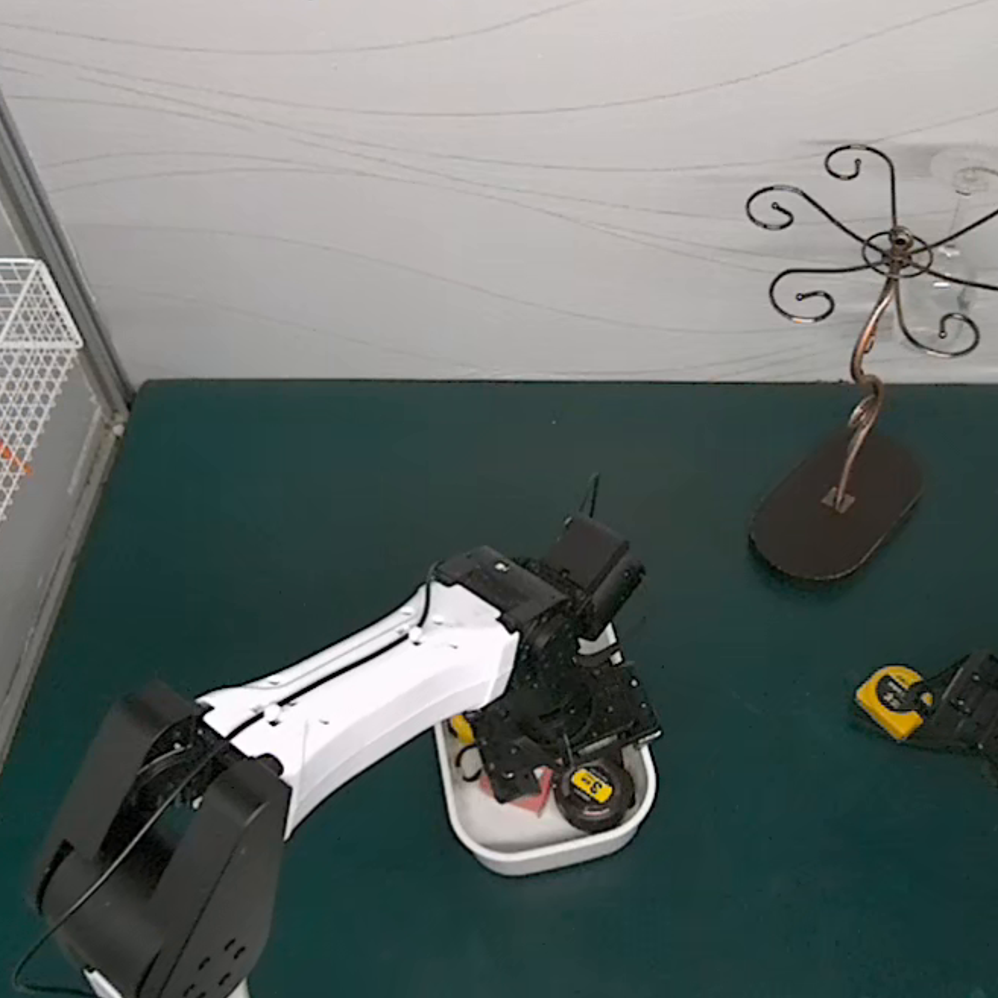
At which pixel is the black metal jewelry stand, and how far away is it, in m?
(837, 514), 1.110 m
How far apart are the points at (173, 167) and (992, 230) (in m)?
0.735
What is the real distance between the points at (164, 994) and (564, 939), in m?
0.451
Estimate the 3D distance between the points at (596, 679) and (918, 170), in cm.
50.6
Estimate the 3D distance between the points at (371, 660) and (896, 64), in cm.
72.3
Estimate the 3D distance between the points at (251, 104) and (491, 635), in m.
0.641
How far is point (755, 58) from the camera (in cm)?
98.2
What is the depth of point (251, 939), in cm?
48.5
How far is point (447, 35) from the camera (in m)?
0.951
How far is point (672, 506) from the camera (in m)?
1.113
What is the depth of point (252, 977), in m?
0.506
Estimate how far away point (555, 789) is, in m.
0.905
